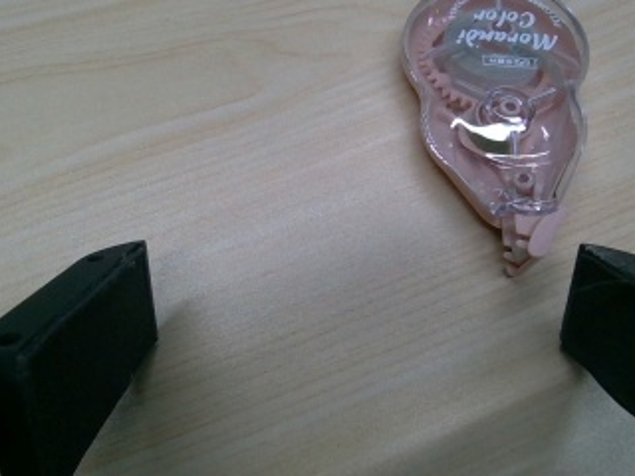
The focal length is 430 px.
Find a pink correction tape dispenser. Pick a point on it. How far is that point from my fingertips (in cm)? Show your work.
Where the fingertips would meet: pixel (358, 262), depth ≈ 11.2 cm
Pink correction tape dispenser: pixel (497, 54), depth ≈ 12.4 cm
Forward = object depth - fingertip depth = 12.4 - 11.2 = 1.2 cm
Right of the fingertips ≈ 4.1 cm
Down from the fingertips ≈ -6.0 cm
Straight-line distance = √(forward² + right² + down²) = √(1.2² + 4.1² + (-6.0)²) = 7.4 cm
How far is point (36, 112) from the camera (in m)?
0.130
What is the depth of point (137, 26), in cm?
14.7
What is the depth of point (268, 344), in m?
0.099
